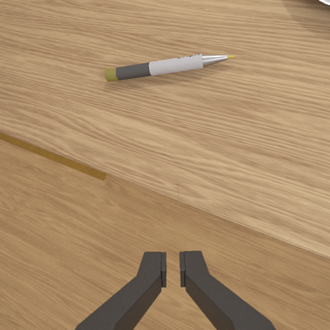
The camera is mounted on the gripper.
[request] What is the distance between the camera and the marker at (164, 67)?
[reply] 29.3 centimeters
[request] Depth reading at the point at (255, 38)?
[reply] 28.5 centimeters
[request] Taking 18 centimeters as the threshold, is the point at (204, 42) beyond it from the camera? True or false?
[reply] true
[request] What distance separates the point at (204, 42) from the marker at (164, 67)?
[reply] 5.6 centimeters
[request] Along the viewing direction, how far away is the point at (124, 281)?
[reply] 111.9 centimeters
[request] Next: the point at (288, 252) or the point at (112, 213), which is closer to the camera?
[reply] the point at (288, 252)
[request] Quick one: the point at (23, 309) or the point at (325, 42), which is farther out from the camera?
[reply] the point at (23, 309)
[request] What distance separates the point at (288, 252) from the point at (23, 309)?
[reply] 115.0 centimeters
